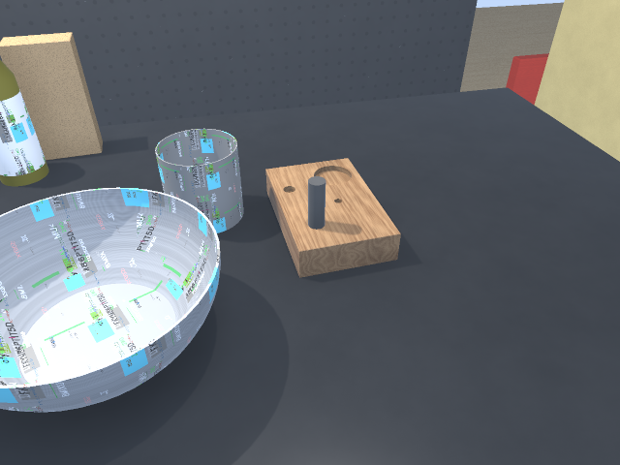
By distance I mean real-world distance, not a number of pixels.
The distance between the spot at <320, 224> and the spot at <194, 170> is 0.138 m.
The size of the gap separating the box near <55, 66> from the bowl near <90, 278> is 0.247 m.
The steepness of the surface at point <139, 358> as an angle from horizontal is 86°.
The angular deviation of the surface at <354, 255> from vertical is 0°.
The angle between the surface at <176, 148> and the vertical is 0°.
